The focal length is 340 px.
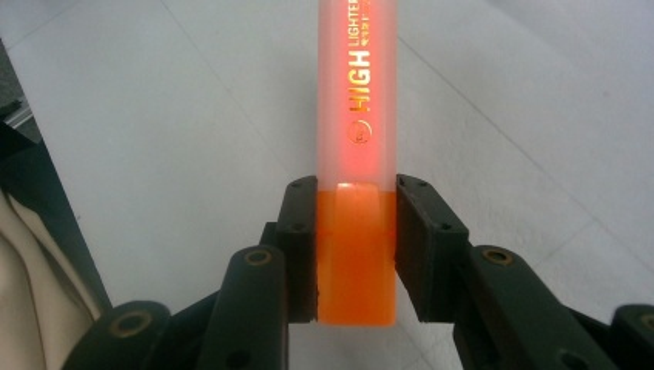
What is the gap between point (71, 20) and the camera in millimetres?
226

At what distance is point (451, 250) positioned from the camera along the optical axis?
0.071 metres

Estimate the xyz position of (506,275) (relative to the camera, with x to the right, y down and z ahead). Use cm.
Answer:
(3.4, 1.7, 6.4)

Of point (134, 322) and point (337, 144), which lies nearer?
point (134, 322)

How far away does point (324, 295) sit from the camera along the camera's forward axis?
0.271ft

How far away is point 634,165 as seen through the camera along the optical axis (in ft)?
0.473

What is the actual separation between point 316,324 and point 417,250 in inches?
3.49

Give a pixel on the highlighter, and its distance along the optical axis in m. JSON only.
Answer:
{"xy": [355, 154], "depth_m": 0.082}

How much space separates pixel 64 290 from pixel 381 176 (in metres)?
0.215

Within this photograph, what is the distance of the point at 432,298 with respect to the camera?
74mm

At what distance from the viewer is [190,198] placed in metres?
0.174

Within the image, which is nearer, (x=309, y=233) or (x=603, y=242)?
(x=309, y=233)

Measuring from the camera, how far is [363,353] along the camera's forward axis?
0.141 m

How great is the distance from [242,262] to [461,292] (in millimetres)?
46

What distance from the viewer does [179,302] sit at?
0.523 ft

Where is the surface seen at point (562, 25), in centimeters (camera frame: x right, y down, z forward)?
(11.9, -8.0, 16.8)

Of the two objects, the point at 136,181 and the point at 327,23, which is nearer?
the point at 327,23

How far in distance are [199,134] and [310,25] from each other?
0.089 metres
